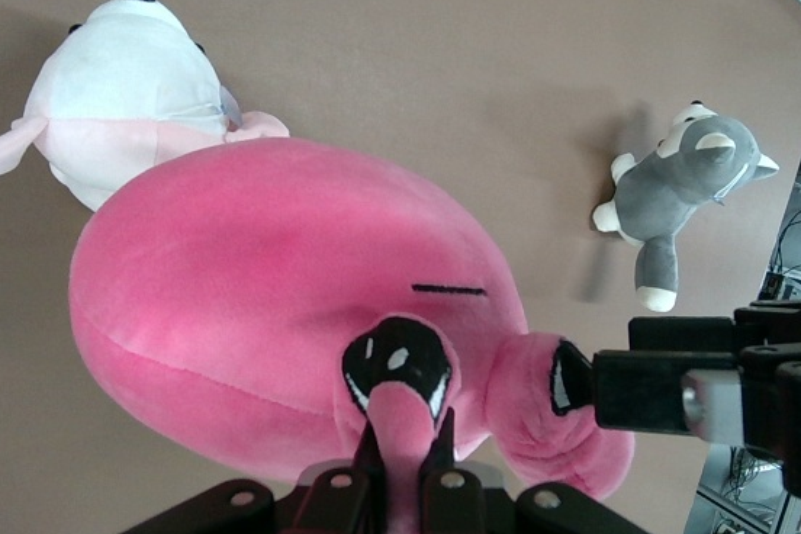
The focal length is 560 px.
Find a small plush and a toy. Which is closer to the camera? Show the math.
Small plush: at (710, 155), depth ≈ 65.3 cm
Toy: at (301, 289), depth ≈ 18.3 cm
Compare the depths: 18.3 < 65.3
Closer to the camera: toy
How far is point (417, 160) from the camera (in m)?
0.597
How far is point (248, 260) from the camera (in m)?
0.185
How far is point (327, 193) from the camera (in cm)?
19.4
